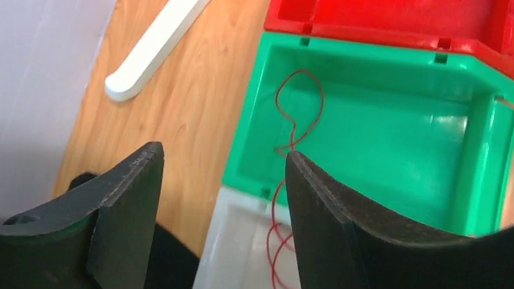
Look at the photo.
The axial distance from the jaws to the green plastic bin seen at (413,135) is 9.7 cm.
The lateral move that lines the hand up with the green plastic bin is 15.0 cm right.
